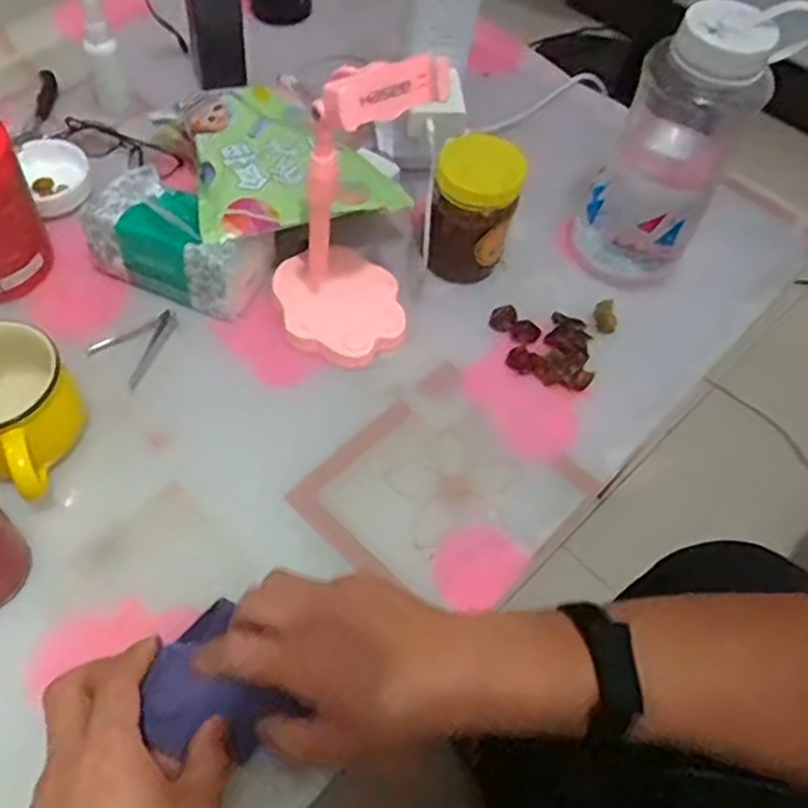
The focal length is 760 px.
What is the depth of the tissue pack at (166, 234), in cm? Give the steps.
Endpoints: (90, 200), (256, 293)
Physical span ≈ 16.3 cm
Apparent span = sqrt((256 - 90)^2 + (293 - 200)^2) = 190 px
Distance = focal length * physical span / apparent span = 760 * 16.3 / 190 = 65.2 cm
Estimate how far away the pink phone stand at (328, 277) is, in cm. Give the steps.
Endpoints: (400, 59), (342, 366)
Physical span ≈ 22.7 cm
Apparent span = sqrt((400 - 342)^2 + (366 - 59)^2) = 312 px
Distance = focal length * physical span / apparent span = 760 * 22.7 / 312 = 55.3 cm
